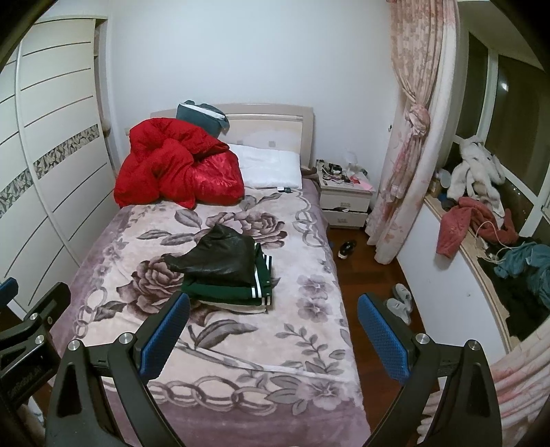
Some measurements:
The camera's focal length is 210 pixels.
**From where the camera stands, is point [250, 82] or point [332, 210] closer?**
Point [250, 82]

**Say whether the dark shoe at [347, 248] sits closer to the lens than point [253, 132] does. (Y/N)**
N

